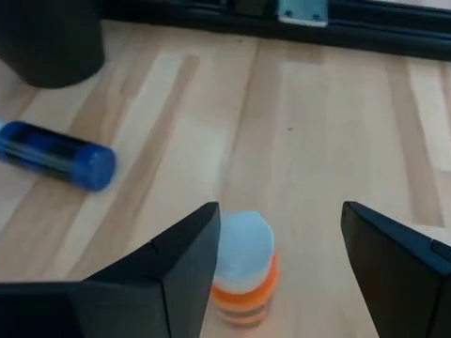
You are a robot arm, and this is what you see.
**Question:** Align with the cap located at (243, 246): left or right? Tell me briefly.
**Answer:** The cap located at (243, 246) is positioned to the gripper's left.

